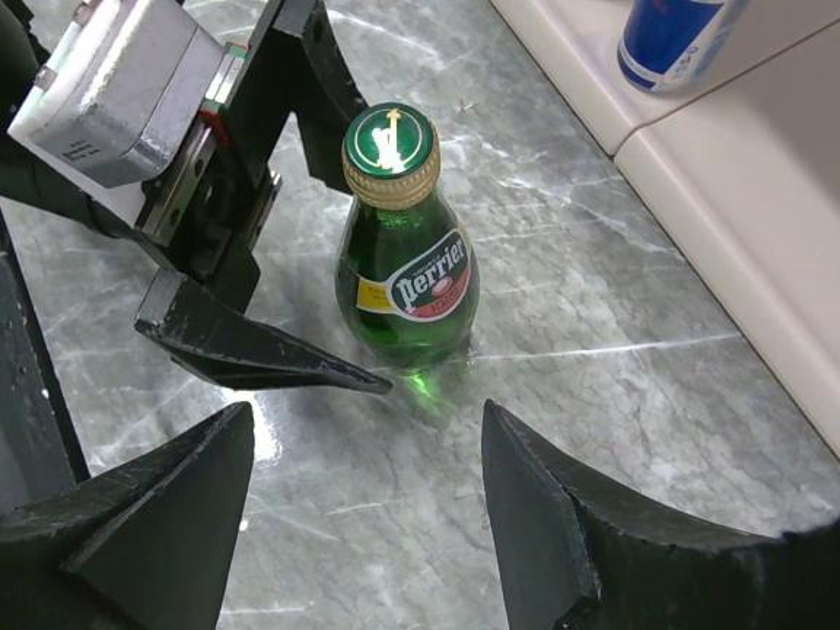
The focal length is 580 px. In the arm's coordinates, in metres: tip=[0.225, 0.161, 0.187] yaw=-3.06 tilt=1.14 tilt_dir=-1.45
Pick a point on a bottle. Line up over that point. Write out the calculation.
Bottle: at (407, 285)
Where the gripper would land: (407, 462)
Error right in the picture ≈ 0.009 m
Error up in the picture ≈ 0.056 m
Picture right, in the arm's axes = (cos(yaw), sin(yaw)) = (cos(-3.06), sin(-3.06)) = (-0.997, -0.082)
Picture up, in the arm's axes = (-sin(yaw), cos(yaw)) = (0.082, -0.997)
Move = error right × picture right + error up × picture up = 0.009 × (-0.997, -0.082) + 0.056 × (0.082, -0.997) = (-0.004, -0.057) m
New position = tip + move = (0.225, 0.161) + (-0.004, -0.057) = (0.221, 0.104) m
Distance to move = √((-0.004)² + (-0.057)²) = 0.057 m
Lined up already (within 0.02 m)? 0.057 ≥ 0.02, so no
